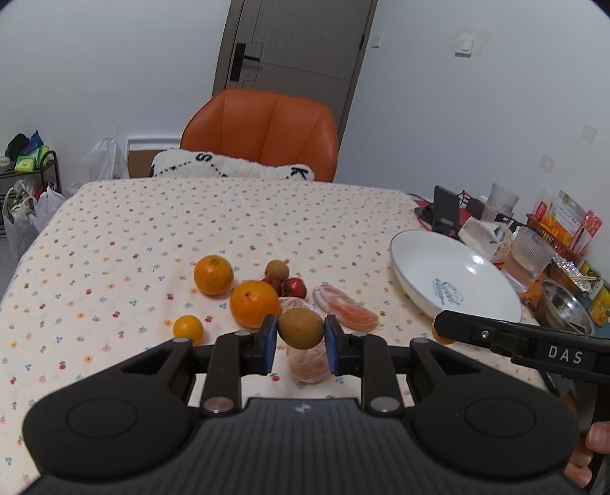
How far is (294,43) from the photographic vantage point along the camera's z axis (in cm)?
133.3

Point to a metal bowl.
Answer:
[564, 307]

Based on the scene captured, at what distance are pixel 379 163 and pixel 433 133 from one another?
411 millimetres

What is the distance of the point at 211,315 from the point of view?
0.242m

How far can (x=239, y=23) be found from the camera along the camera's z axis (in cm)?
116.1

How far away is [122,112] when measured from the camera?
1.229m

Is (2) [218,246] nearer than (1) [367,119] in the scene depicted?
Yes

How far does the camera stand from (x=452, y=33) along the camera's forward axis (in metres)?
0.850

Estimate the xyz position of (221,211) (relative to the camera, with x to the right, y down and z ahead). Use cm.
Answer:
(-11.9, -6.3, 40.0)

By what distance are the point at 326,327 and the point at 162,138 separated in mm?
1690

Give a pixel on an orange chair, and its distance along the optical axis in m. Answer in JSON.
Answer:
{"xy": [263, 133], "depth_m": 0.813}

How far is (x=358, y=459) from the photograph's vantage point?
4.3cm

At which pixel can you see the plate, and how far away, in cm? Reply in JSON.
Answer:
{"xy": [419, 263], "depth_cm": 37.7}

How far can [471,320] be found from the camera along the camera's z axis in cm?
14.7

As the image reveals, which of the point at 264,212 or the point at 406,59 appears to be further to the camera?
the point at 406,59

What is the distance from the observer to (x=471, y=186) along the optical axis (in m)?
0.945

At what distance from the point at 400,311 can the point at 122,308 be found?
0.288m

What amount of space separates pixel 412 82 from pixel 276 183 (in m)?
1.133

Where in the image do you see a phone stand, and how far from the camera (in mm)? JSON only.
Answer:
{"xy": [446, 211], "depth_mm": 513}

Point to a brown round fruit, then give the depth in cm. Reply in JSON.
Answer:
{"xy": [300, 328], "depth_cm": 14.3}

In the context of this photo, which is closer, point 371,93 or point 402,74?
point 402,74

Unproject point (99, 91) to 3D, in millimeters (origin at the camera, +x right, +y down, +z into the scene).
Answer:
(-1149, -919, 1088)
